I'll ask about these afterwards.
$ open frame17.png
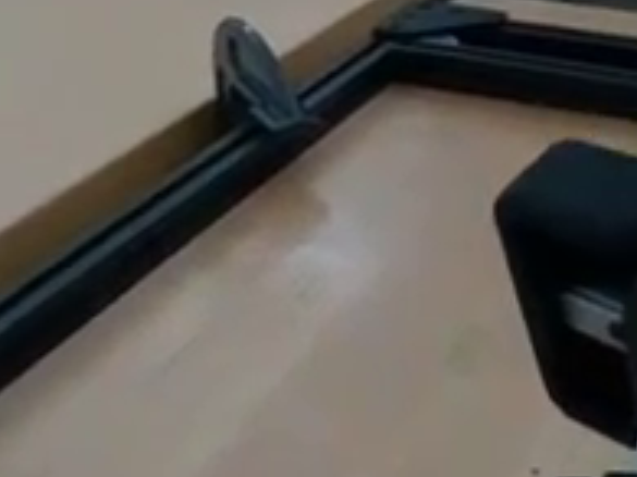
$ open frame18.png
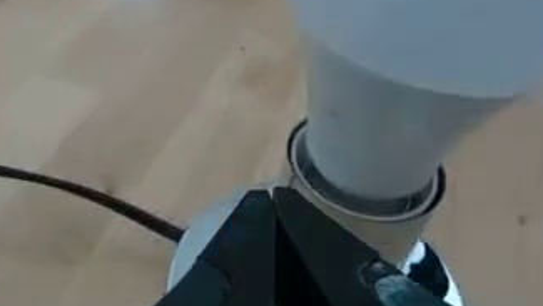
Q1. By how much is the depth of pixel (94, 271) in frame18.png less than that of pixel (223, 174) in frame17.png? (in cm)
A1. 26.4 cm.

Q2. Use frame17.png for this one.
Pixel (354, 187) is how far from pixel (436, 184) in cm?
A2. 3.6 cm.

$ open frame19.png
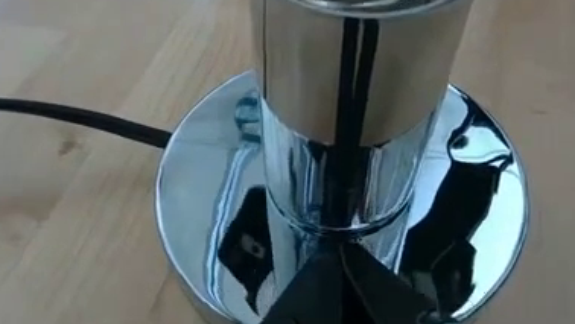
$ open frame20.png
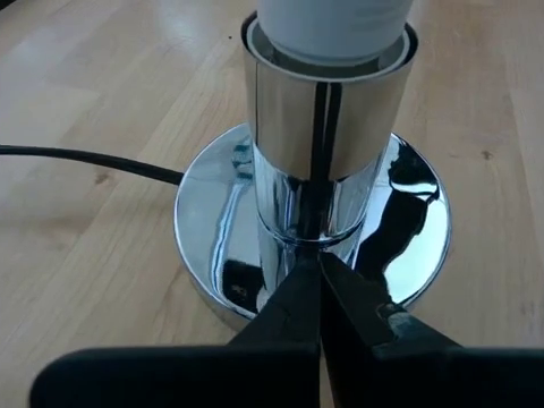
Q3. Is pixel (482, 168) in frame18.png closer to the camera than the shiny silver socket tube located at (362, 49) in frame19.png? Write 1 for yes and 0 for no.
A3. 0

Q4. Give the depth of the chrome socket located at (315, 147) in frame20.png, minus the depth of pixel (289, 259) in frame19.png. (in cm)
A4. -3.2 cm.

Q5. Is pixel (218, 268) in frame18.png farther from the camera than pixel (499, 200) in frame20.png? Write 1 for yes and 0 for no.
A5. 0

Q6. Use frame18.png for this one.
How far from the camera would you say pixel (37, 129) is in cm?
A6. 24.3 cm.

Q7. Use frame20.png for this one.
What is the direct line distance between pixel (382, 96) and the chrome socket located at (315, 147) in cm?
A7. 1.8 cm.

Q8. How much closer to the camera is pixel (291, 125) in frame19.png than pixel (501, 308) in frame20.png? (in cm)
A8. 3.2 cm.

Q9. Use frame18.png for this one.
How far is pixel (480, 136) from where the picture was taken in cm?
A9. 28.0 cm.

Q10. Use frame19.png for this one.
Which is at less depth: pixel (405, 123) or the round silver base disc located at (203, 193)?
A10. Pixel (405, 123).

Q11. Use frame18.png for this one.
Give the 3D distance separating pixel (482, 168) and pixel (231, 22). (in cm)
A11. 16.4 cm.

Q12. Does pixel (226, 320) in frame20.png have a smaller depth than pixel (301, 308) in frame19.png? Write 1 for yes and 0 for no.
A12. 0

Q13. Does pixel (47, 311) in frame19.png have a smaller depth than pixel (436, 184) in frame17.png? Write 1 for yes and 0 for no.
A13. 1

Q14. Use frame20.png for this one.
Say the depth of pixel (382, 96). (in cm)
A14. 7.4 cm.

